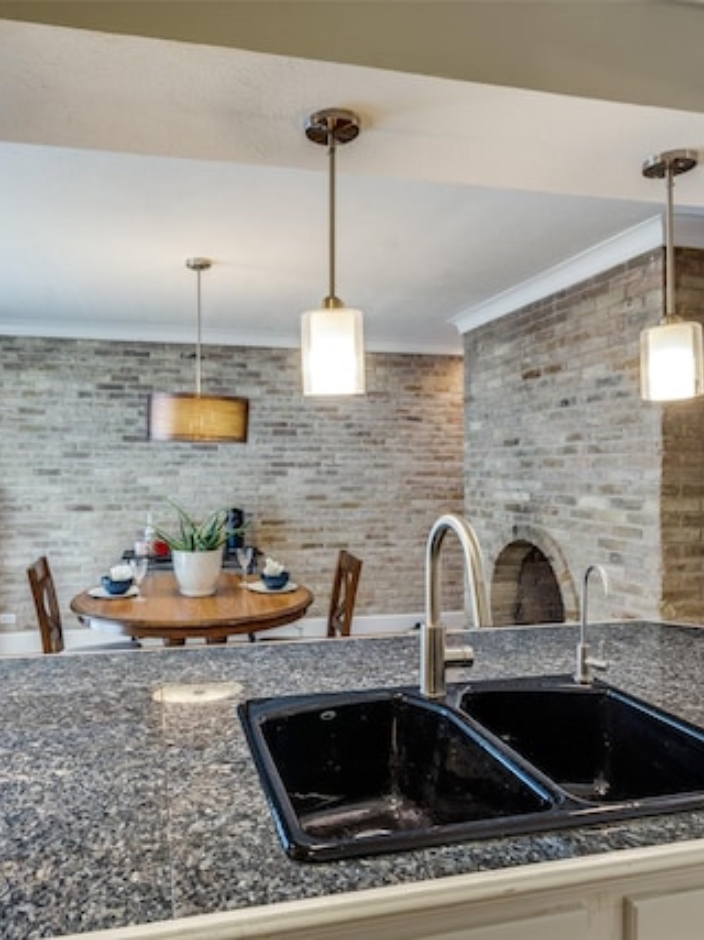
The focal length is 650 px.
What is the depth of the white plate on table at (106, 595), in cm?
328.5
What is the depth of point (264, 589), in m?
3.50
